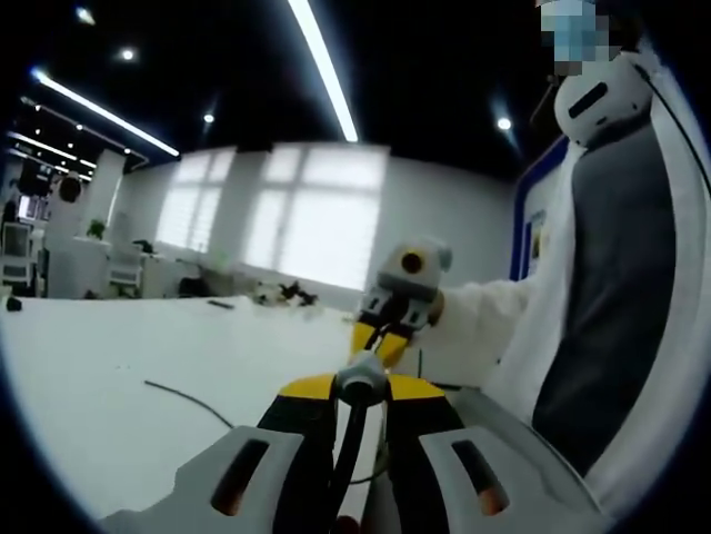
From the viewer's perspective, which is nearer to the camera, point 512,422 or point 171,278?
point 512,422

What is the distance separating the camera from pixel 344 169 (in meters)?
2.610

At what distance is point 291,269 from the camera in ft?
8.578

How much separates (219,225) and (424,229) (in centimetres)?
266.0

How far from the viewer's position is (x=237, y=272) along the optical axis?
2593 mm

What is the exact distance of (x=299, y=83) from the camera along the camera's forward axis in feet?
6.210

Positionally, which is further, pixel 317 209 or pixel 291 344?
pixel 317 209

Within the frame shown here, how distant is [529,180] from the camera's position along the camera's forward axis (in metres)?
1.856

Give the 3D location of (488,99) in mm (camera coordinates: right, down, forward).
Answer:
(1219, -1588, 1527)

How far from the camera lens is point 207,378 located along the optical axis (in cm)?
47.3

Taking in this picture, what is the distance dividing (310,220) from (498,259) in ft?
7.105

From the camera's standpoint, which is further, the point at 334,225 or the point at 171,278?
the point at 334,225

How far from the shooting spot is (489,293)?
344 mm

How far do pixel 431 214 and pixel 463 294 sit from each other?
2260mm

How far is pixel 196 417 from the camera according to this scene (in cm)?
31.5

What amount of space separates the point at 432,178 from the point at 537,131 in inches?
53.54

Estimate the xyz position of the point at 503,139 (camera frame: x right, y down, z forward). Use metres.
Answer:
(1.632, -1.450, 1.975)
